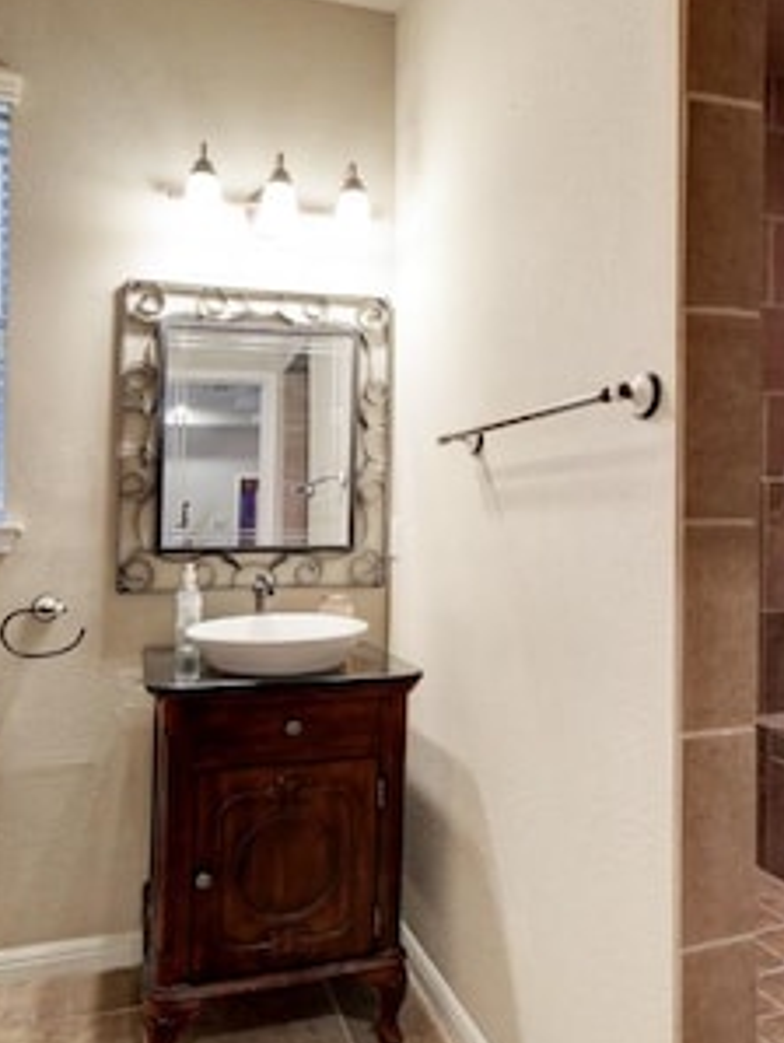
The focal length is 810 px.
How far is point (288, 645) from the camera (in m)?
1.735
